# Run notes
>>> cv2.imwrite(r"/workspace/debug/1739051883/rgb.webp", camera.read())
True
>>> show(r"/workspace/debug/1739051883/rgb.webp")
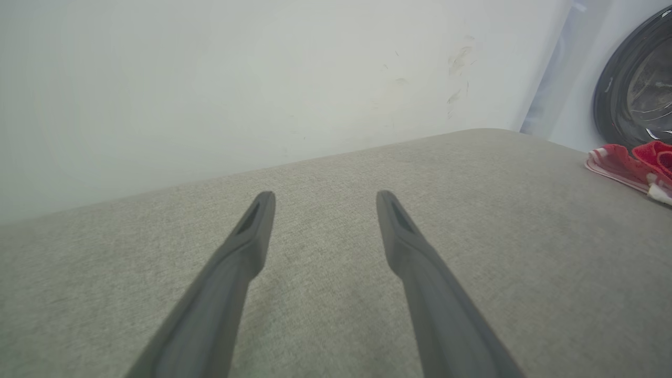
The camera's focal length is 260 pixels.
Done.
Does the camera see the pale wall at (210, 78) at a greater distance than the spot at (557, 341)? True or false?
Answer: true
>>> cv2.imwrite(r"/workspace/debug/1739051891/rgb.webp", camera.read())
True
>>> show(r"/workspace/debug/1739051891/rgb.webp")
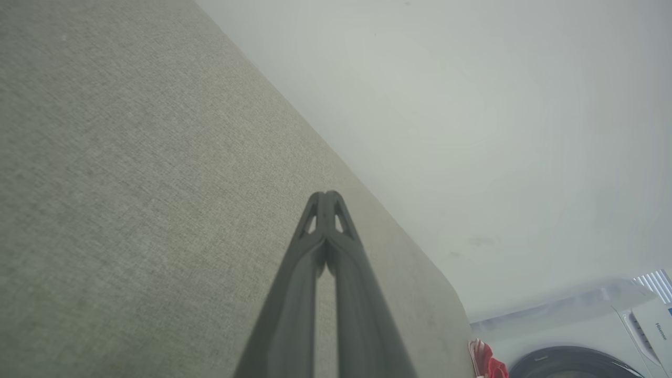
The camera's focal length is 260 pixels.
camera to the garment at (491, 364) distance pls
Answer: approximately 48.3 centimeters
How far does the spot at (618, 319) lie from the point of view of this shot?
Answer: approximately 80.8 centimeters
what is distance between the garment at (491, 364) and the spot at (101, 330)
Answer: approximately 62.2 centimeters
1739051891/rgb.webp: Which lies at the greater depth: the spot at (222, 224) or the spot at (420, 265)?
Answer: the spot at (420, 265)
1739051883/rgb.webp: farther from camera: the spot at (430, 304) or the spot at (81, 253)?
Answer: the spot at (81, 253)
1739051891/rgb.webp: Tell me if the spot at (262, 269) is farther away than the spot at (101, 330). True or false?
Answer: true
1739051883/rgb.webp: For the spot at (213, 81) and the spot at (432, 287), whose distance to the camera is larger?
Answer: the spot at (213, 81)
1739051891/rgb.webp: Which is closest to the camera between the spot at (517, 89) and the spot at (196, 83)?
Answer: the spot at (196, 83)
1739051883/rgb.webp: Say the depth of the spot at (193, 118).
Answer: approximately 38.5 centimeters
